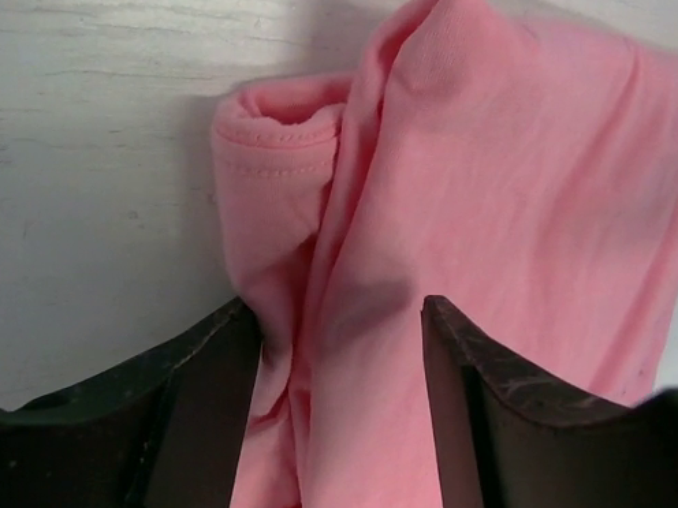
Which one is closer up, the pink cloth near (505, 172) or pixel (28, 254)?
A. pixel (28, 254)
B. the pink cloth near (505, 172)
A
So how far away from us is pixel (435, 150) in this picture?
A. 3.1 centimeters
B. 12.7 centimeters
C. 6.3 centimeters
B
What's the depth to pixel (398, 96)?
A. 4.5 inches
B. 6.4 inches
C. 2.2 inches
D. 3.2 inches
A
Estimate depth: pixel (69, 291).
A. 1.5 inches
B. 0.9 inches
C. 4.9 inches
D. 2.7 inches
C
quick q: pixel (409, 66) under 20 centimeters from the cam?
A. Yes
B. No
A
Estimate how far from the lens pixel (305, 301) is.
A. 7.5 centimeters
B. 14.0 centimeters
B
